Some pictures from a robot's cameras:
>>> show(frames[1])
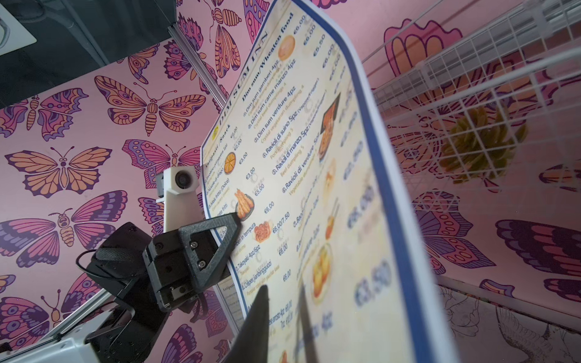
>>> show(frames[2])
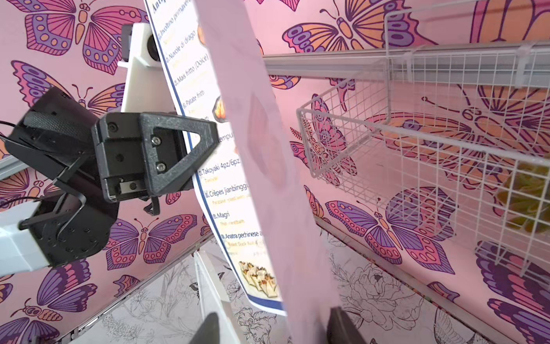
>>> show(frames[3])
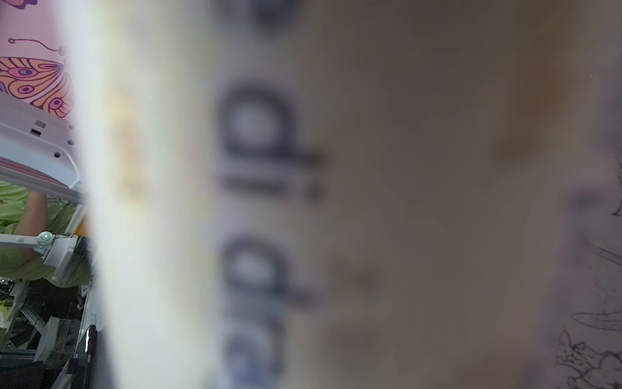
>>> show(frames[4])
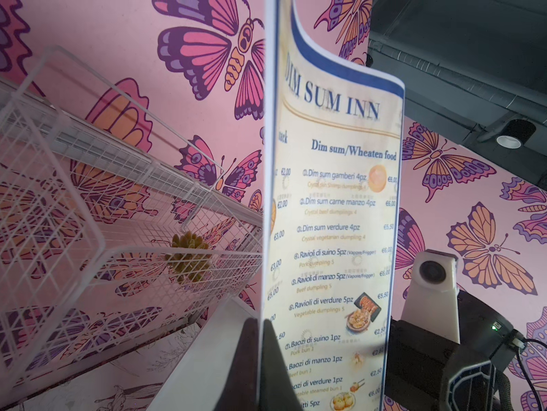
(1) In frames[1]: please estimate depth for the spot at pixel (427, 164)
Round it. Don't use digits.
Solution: Thirty-six centimetres
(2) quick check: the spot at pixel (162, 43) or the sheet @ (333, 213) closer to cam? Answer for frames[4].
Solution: The sheet @ (333, 213)
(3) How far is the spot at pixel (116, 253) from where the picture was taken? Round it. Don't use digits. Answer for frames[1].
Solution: Twenty-five centimetres
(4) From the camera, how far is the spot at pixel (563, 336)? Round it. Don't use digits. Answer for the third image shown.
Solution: Fourteen centimetres
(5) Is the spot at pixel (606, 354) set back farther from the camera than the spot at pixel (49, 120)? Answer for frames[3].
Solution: No
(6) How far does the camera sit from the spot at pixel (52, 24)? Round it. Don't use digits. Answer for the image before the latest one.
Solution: Fifty centimetres
